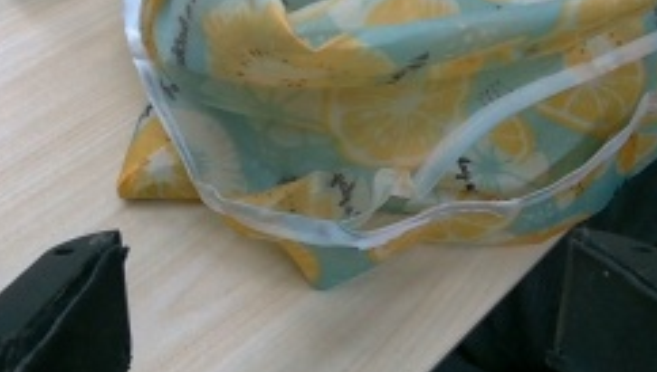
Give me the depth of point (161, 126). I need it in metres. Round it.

Approx. 0.20 meters.

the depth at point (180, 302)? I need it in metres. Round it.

Approx. 0.18 meters.

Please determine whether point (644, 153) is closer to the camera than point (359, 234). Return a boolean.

False

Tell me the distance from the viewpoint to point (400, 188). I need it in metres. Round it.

Approx. 0.19 meters.

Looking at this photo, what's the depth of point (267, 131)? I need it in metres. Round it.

Approx. 0.19 meters.

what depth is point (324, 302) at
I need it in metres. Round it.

Approx. 0.19 meters.

